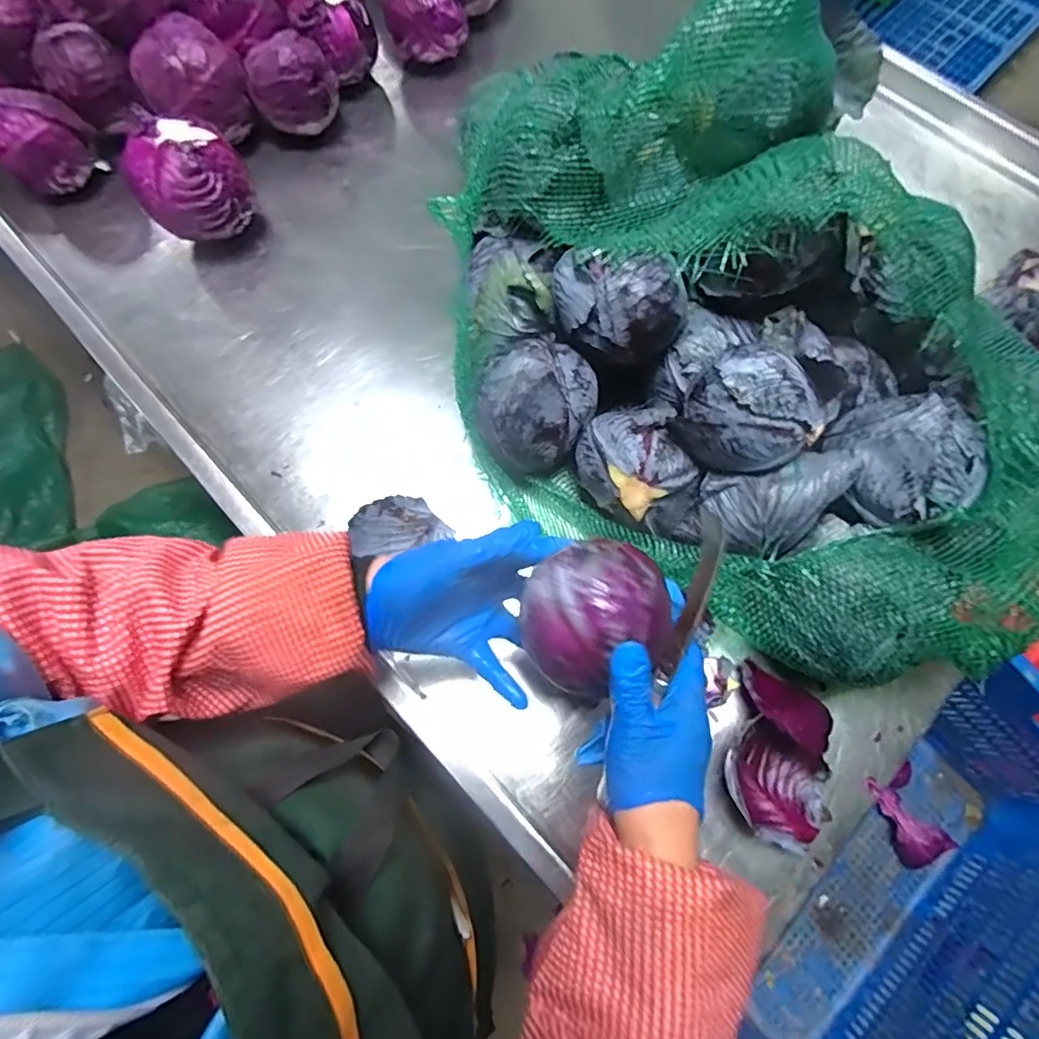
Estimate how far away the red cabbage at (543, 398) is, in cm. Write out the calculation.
Edges: (536, 336), (536, 475)
Real size ≈ 13.3 cm
Size in pixels = 475 − 336 = 139 px
Focal length ≈ 530 px
Depth = focal length × real size ÷ size in pixels = 530 × 13.3 ÷ 139 = 50.7 cm
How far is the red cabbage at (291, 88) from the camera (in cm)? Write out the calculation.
Edges: (291, 28), (291, 134)
Real size ≈ 14.0 cm
Size in pixels = 134 − 28 = 106 px
Depth = focal length × real size ÷ size in pixels = 530 × 14.0 ÷ 106 = 70.0 cm
